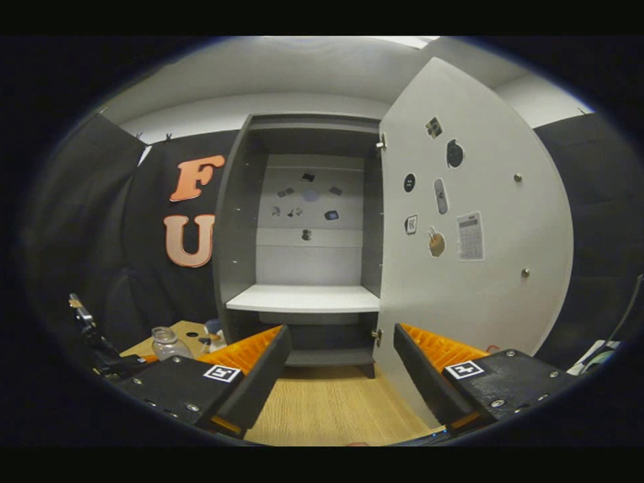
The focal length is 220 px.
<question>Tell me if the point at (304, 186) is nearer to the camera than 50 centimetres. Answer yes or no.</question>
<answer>no</answer>
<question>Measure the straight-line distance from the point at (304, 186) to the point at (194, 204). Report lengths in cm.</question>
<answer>~65.2 centimetres</answer>
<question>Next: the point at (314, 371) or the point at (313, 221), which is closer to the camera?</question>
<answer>the point at (314, 371)</answer>
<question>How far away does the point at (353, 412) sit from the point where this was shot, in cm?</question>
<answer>~37.9 centimetres</answer>
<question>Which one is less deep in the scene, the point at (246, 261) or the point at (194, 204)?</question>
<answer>the point at (246, 261)</answer>
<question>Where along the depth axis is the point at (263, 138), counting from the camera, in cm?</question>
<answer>~66.0 centimetres</answer>
